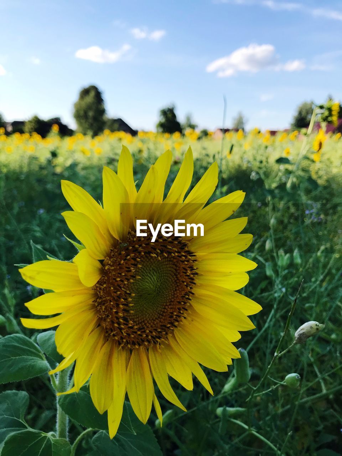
For my lab report, what is the width of the sunflower at (145, 288)?
Answer: 20.4cm
Depth to the green leaf at (90, 413), please.
Answer: 33.3cm
How wide do my fingers need to spread to hold the seed pod at (242, 367)?
Answer: 1.1cm
Is the sunflower petal at (139, 384)'s width bigger than 3.1cm?
Answer: No
Between the green leaf at (90, 413) and the flower disc florets at (145, 289), what's the distance?
Answer: 8.8cm
5cm: is the flower disc florets at (145, 289) wider than that?
Answer: Yes
